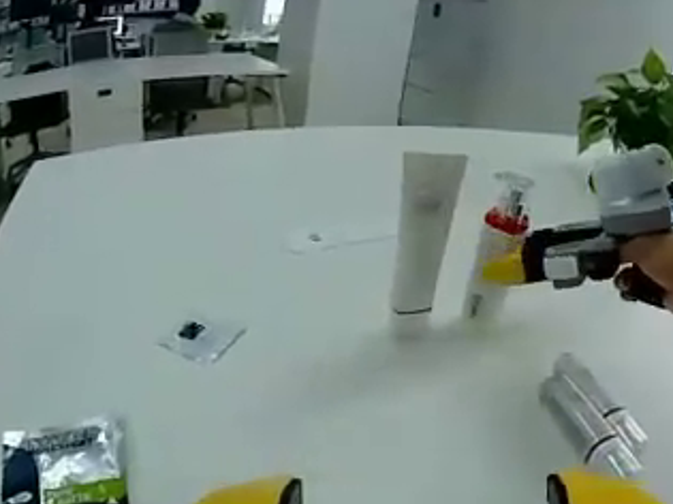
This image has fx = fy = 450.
how far is it the surface at (548, 52) to the surface at (490, 276)
2779 millimetres.
Guess how far the surface at (127, 366) is from the lens.
377 millimetres.
Estimate the real-world distance between the surface at (127, 366) and the surface at (533, 103).
2993 millimetres.
Which object, the surface at (490, 276) or the surface at (533, 103), has more distance to the camera?
The surface at (533, 103).
